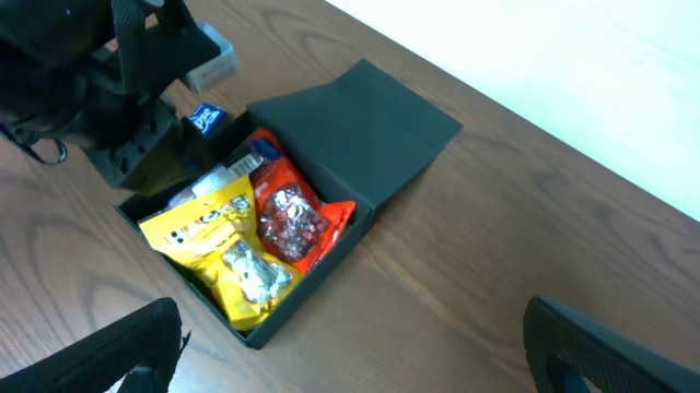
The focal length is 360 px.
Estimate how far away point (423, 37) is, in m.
0.593
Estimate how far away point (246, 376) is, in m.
0.369
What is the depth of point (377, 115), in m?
0.533
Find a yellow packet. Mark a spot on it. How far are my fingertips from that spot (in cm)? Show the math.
Where the fingertips would meet: at (346, 324), depth ≈ 9.5 cm
Yellow packet: at (202, 233), depth ≈ 34.2 cm
Forward = object depth − fingertip depth = 34.2 − 9.5 = 24.7 cm
Right of the fingertips ≈ -13.9 cm
Down from the fingertips ≈ 0.2 cm
Total distance = √(forward² + right² + down²) = √(24.7² + (-13.9)² + 0.2²) = 28.3 cm
